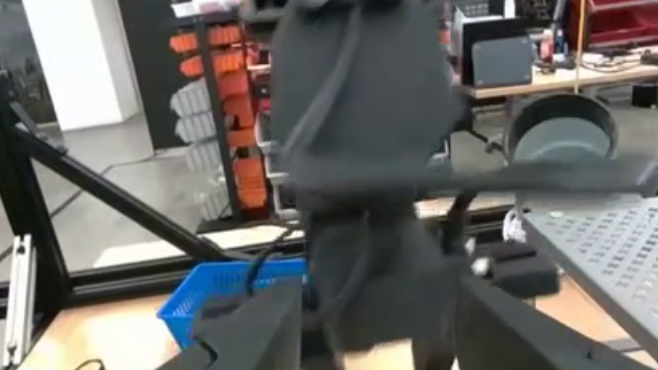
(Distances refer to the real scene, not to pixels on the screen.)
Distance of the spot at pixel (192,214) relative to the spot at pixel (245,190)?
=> Somewhere around 0.45 m.
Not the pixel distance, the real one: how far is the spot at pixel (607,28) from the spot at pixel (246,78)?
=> Just about 2.49 m.
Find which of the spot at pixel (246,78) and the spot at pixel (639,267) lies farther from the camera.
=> The spot at pixel (246,78) is the more distant one.
